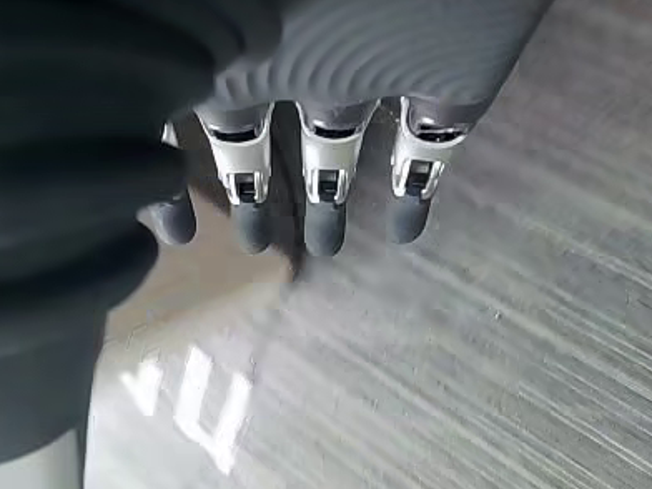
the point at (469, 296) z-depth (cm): 60
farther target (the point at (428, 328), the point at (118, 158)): point at (428, 328)
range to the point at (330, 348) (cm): 73
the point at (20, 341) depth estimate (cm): 5
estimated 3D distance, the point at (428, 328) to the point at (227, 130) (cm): 53
